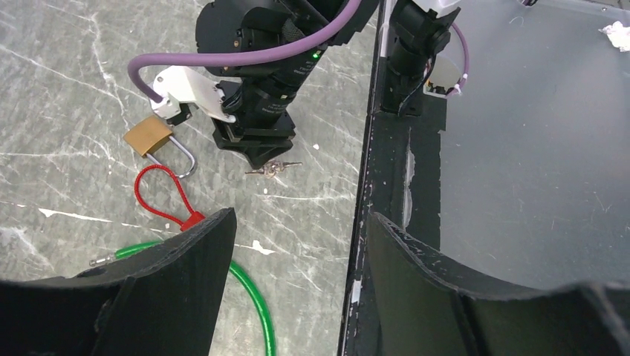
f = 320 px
Prompt: Quick one: fingertip distance to the padlock in millimeters? No need to be exact.
Response: about 410 mm

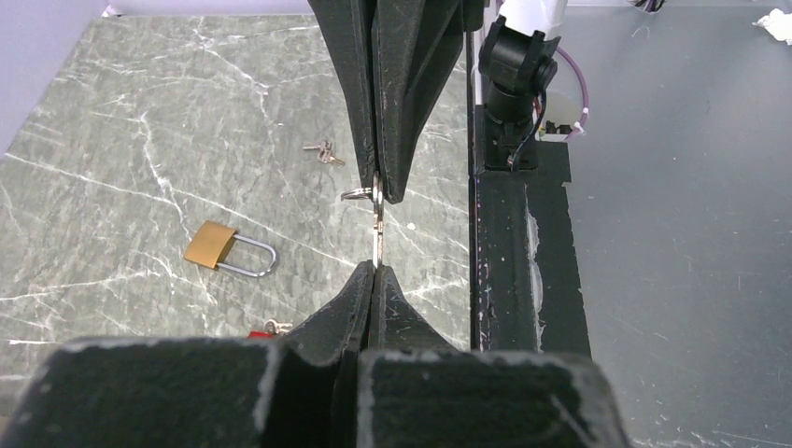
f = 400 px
Prompt: Quick one: fingertip distance to the brass padlock seen at x=210, y=246 in millimeters? No need to be exact.
Response: about 419 mm

